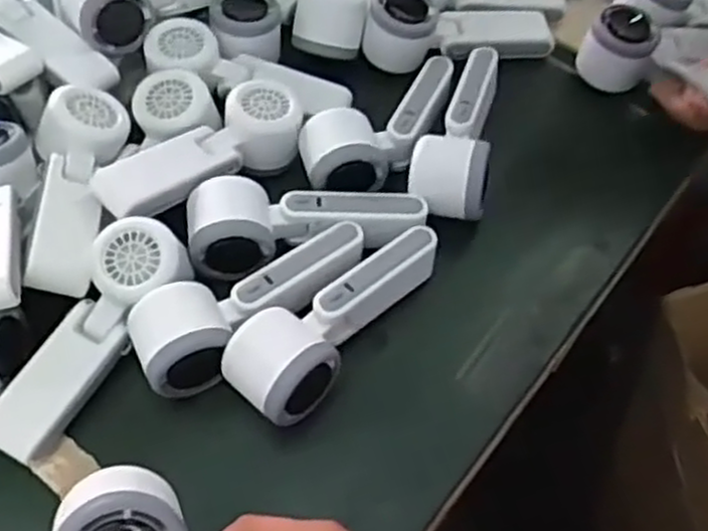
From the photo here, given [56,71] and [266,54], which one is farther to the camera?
[266,54]

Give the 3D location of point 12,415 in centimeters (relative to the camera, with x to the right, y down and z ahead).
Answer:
(-20.8, 9.2, 47.9)

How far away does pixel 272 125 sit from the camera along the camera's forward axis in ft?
1.92

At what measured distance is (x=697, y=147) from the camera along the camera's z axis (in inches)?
23.36

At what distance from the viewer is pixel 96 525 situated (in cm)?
33.6

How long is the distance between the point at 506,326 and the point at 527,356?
28 millimetres

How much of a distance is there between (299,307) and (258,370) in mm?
60

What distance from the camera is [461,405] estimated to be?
503 mm

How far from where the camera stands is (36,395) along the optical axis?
0.48m

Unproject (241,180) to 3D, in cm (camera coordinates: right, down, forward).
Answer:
(-8.0, -6.0, 55.2)

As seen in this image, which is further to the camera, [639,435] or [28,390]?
[639,435]

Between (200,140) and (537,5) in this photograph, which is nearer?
(200,140)

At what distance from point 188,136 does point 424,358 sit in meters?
0.24

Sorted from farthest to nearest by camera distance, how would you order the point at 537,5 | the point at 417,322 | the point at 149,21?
the point at 537,5
the point at 149,21
the point at 417,322

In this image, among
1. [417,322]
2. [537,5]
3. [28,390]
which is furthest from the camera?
[537,5]

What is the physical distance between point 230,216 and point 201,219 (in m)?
0.02

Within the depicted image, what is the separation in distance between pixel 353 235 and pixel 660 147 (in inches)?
11.20

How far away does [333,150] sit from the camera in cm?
55.8

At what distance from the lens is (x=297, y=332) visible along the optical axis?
480 millimetres

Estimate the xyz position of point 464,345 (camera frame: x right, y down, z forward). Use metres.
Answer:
(0.076, 0.055, 0.528)

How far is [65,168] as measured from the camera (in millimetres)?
541

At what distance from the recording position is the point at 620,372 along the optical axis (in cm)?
79.2

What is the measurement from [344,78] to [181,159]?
0.19 m
